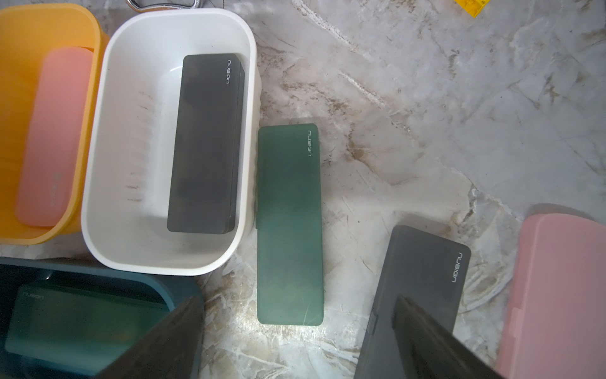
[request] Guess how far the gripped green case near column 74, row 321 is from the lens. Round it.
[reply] Around 9 inches.
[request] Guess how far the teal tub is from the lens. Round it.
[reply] Around 8 inches.
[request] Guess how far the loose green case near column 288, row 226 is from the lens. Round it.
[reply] Around 9 inches.
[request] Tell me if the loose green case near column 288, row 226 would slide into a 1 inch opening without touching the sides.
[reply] No.
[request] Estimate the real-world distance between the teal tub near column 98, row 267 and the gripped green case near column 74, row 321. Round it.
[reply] Around 4 inches.
